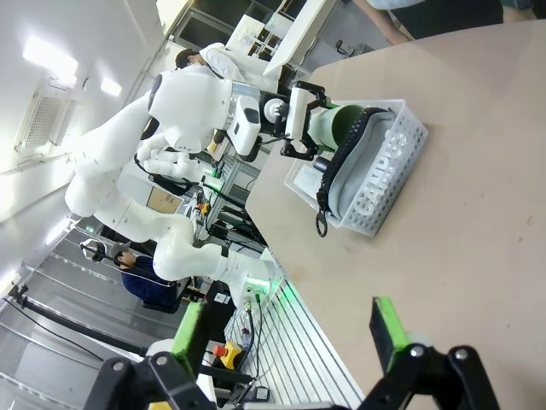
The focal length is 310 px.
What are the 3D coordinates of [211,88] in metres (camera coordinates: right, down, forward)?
(-0.098, -0.192, 0.451)

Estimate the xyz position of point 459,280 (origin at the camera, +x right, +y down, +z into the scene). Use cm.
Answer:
(21.2, 7.9, 30.2)

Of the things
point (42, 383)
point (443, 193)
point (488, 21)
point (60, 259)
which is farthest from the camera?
point (60, 259)

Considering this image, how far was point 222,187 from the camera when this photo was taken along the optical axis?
2283 millimetres

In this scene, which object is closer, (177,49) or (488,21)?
(488,21)

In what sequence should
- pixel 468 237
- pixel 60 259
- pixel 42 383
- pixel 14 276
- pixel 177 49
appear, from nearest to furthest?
pixel 468 237 → pixel 42 383 → pixel 14 276 → pixel 60 259 → pixel 177 49

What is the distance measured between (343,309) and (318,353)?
26.2 centimetres

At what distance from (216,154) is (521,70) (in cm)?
223.8

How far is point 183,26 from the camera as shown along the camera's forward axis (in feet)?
15.138

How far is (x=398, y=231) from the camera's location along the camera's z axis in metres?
0.426

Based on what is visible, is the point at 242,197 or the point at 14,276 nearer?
the point at 242,197

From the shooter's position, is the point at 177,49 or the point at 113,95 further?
the point at 177,49

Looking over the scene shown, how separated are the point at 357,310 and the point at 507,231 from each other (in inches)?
9.65

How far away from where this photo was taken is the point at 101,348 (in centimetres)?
291.5

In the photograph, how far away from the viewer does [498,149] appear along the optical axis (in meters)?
0.307

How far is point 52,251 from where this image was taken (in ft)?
11.795

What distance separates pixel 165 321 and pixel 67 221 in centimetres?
217.7

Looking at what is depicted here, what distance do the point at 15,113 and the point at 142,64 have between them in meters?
3.182

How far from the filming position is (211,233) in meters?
2.477

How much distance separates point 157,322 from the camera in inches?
158.47

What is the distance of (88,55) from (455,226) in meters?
3.565

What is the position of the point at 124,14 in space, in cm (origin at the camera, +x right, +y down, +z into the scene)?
(-176.4, -231.8, 282.5)

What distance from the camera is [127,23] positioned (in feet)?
9.962
